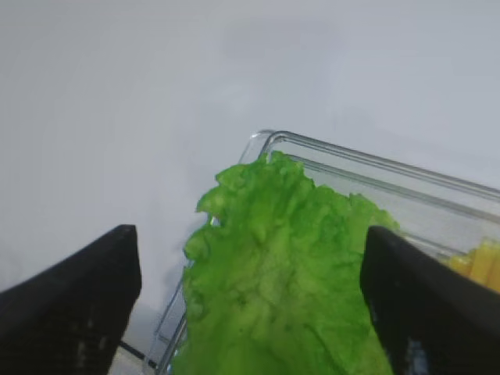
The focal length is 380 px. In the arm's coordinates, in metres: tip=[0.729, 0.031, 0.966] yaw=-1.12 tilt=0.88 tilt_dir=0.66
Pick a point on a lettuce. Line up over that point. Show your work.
Lettuce: pixel (275, 304)
Spot straight below the gripper: (284, 292)
Offset right in the image ≈ -0.004 m
Offset up in the image ≈ -0.005 m
Image right, in the arm's axes = (cos(yaw), sin(yaw)) = (cos(-1.12), sin(-1.12)) = (0.436, -0.900)
Image up, in the arm's axes = (-sin(yaw), cos(yaw)) = (0.900, 0.436)
Move = offset right × image right + offset up × image up = -0.004 × (0.436, -0.900) + (-0.005) × (0.900, 0.436) = (-0.006, 0.001) m
Goal = tip + move = (0.729, 0.031) + (-0.006, 0.001) = (0.723, 0.032) m
Distance to move = √((-0.006)² + 0.001²) = 0.006 m
Lined up before moving (within 0.02 m)? 0.006 < 0.02, so yes
